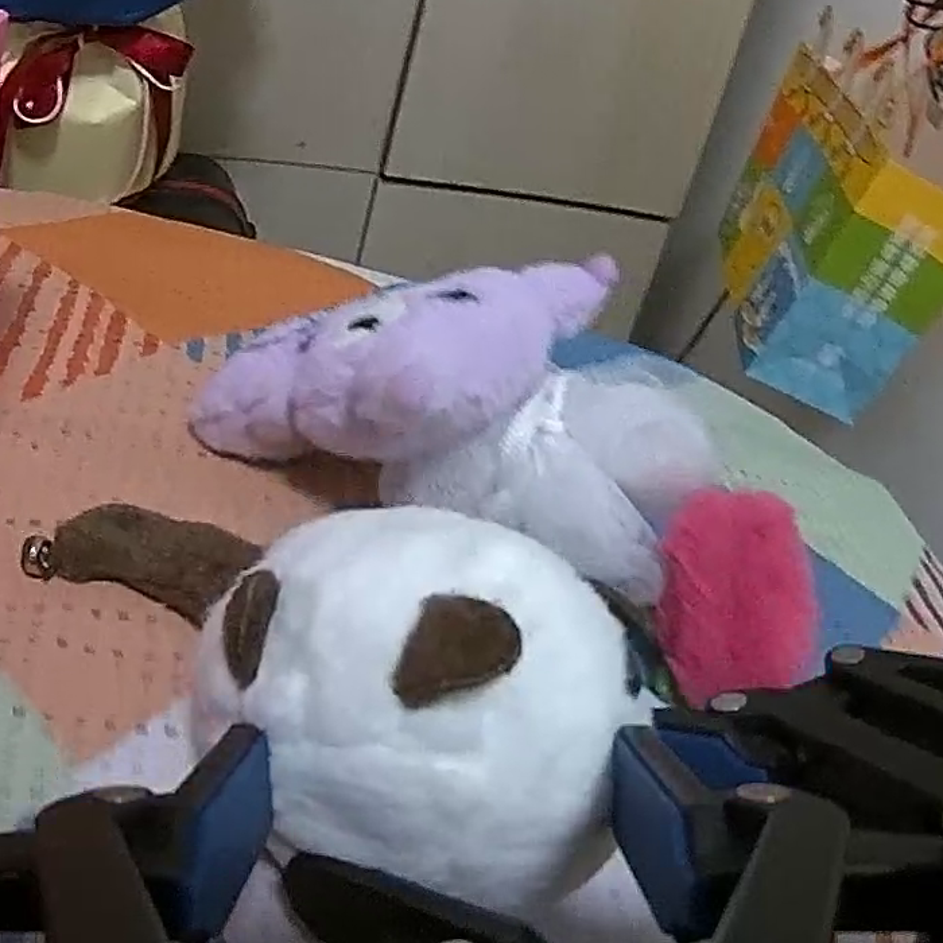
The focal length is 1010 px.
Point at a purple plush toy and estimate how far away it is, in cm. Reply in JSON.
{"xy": [434, 384], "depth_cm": 23.4}
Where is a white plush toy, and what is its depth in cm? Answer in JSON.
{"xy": [434, 682], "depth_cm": 14.7}
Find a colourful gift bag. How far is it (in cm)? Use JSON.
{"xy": [845, 251], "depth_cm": 63.8}
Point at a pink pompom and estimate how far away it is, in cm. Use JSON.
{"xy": [741, 609], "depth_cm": 24.2}
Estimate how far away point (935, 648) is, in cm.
31.5
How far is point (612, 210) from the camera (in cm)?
106.5
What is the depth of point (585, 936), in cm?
19.3
